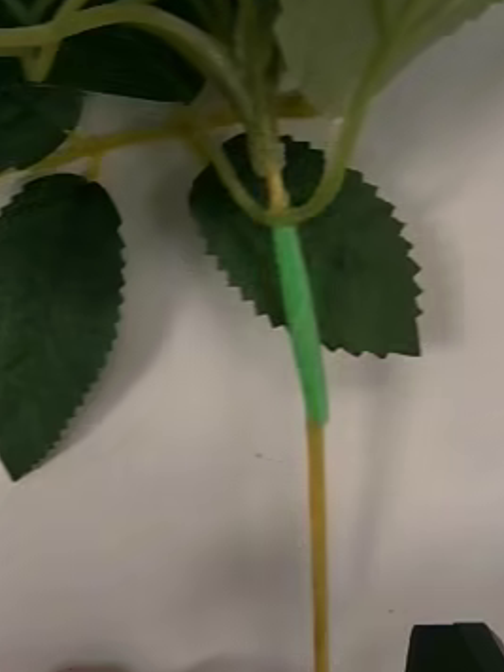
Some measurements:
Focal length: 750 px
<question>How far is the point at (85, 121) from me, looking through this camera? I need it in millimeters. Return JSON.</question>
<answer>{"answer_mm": 132}</answer>
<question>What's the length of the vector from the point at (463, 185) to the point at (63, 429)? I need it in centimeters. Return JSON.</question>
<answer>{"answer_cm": 8}</answer>
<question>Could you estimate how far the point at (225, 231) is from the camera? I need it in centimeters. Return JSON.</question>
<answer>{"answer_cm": 12}</answer>
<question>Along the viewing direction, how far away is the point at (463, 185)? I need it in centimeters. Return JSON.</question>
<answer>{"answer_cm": 13}</answer>
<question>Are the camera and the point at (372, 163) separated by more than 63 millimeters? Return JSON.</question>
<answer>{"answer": true}</answer>
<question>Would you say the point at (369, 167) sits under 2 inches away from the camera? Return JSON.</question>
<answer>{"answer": false}</answer>
